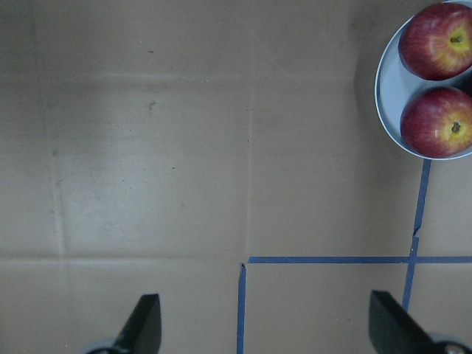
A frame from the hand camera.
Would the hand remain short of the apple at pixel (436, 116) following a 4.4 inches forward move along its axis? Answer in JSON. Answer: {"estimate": true}
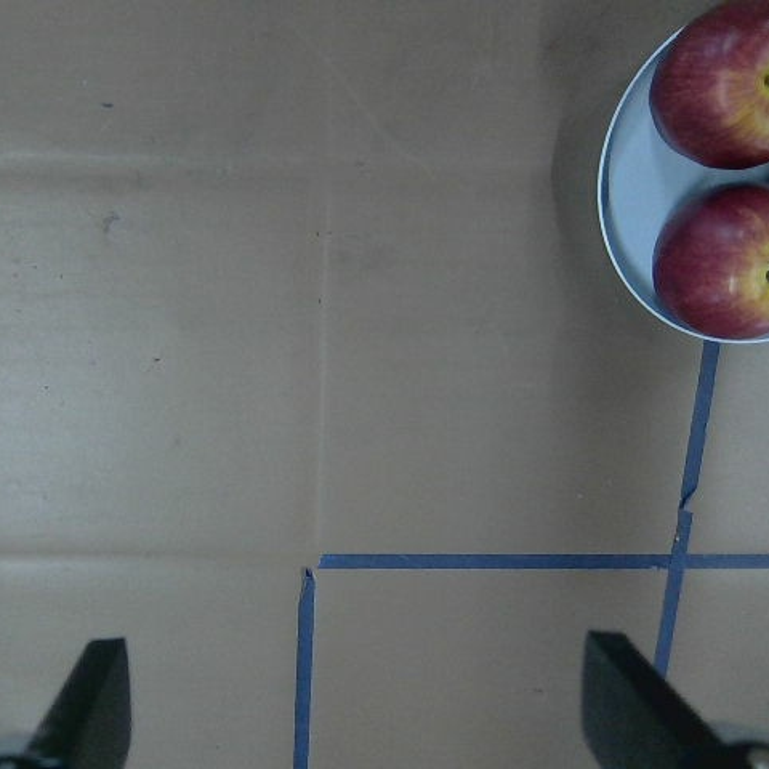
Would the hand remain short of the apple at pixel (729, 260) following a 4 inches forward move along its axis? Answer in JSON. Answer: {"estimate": true}
